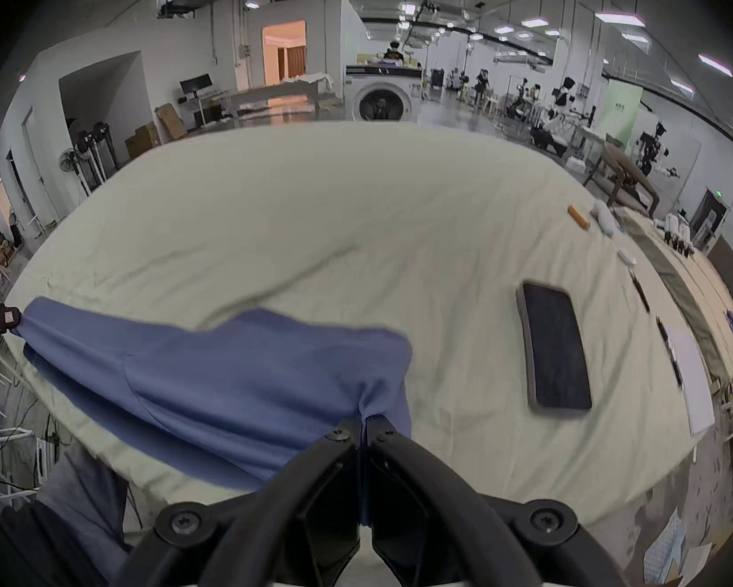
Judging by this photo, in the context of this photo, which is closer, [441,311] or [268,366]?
[268,366]

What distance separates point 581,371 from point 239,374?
1.116 feet

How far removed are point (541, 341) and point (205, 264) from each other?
43.2cm

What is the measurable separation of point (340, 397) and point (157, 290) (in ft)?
1.018

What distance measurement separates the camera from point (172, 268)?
12.13 inches

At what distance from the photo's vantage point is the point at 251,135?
768 millimetres

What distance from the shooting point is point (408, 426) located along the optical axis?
0.185 metres

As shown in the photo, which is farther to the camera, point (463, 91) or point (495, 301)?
point (463, 91)

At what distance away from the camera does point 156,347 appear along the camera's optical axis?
0.653ft

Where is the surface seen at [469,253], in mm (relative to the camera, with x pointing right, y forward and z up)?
(141, 328, 56)

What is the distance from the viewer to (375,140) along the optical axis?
0.665 m

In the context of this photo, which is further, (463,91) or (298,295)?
(463,91)

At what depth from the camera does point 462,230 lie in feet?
1.183

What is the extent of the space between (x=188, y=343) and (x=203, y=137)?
1187 mm

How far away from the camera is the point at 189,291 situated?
0.282 metres

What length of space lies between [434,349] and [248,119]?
610.6cm

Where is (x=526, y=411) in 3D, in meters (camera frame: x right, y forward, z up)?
(0.150, 0.189, -0.108)

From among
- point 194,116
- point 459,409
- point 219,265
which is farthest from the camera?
point 194,116

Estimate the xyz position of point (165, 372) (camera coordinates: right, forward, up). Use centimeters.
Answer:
(-18.4, 17.7, -6.9)

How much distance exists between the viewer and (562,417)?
180 millimetres

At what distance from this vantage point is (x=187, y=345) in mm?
205

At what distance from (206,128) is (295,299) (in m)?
6.187

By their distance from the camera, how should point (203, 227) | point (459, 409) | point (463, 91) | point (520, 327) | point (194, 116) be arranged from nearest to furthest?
point (459, 409) → point (520, 327) → point (203, 227) → point (194, 116) → point (463, 91)
